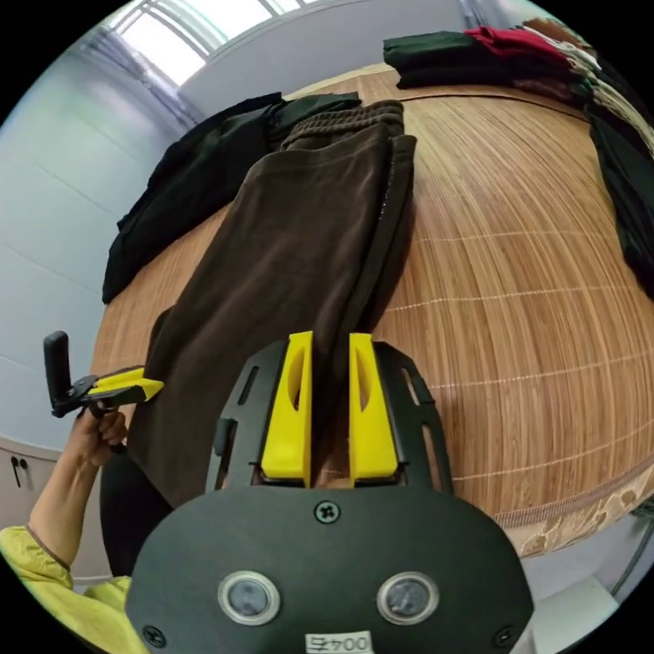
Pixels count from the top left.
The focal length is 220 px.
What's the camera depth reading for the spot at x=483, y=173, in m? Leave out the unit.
0.20
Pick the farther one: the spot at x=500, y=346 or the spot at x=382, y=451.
spot at x=500, y=346
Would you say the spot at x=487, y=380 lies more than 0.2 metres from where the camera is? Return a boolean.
False
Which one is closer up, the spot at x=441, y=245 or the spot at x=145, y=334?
spot at x=441, y=245
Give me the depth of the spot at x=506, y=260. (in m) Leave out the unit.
0.16
